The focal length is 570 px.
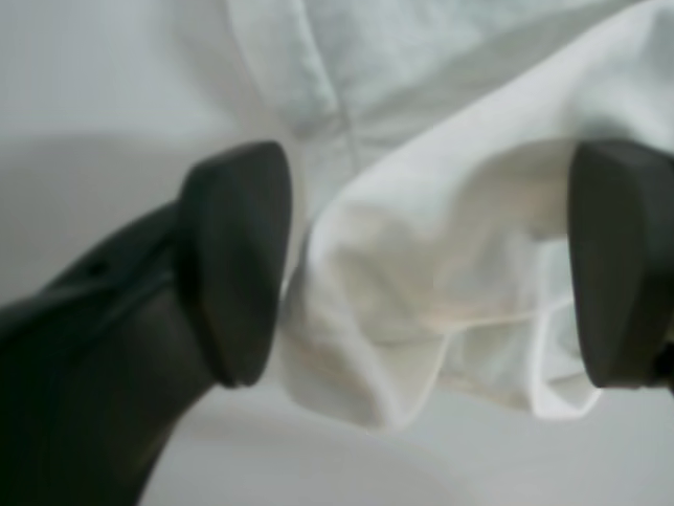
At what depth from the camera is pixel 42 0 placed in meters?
0.19

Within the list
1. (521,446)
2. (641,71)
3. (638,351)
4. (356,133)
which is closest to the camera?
(638,351)

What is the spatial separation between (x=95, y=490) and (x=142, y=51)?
140 millimetres

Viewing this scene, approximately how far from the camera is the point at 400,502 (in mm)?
223

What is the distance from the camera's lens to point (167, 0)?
0.17 meters

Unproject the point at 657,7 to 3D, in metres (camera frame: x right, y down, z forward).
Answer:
(0.068, -0.052, 0.109)

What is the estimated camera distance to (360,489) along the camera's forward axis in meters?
0.23

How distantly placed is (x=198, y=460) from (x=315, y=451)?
0.05 metres

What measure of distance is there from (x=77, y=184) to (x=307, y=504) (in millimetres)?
148

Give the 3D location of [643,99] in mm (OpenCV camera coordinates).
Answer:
(64, -32, 109)

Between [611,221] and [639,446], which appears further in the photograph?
[639,446]

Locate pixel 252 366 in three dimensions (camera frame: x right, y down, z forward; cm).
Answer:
(-1.4, 1.9, 10.3)

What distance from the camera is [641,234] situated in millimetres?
72

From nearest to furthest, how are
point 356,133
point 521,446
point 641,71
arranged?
point 641,71 → point 356,133 → point 521,446

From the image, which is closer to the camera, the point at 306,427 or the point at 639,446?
the point at 639,446

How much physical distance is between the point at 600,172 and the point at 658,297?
0.03 m

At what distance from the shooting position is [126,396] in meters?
0.08

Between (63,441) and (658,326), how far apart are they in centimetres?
7.7

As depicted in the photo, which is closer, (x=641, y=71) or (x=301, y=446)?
(x=641, y=71)

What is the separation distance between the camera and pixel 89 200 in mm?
212

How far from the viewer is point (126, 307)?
3.16 inches

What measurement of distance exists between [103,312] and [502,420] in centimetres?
14.9

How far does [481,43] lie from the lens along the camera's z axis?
131 millimetres
